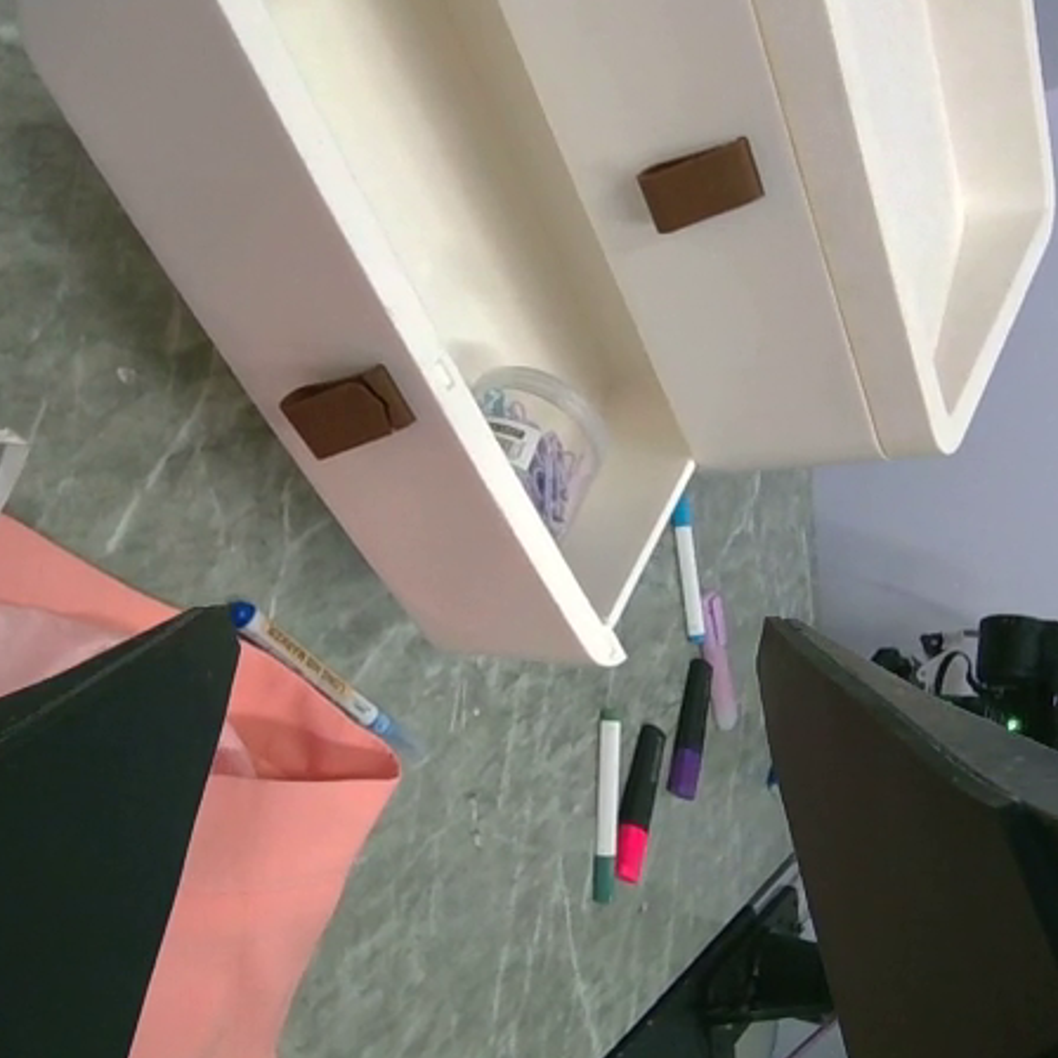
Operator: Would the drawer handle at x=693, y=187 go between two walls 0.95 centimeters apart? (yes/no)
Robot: no
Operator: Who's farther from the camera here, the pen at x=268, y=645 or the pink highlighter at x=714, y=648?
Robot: the pink highlighter
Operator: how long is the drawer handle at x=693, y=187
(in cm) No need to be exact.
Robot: 4 centimeters
